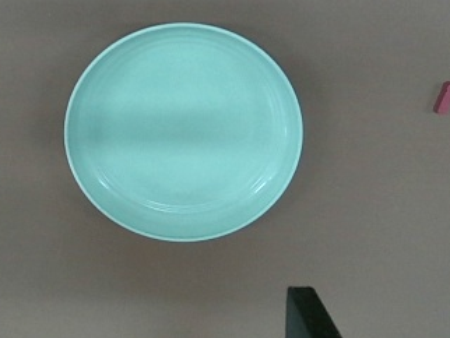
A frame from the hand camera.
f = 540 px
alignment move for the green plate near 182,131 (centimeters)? right 2.7 and up 0.3
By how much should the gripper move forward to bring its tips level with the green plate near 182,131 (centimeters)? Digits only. 30.6
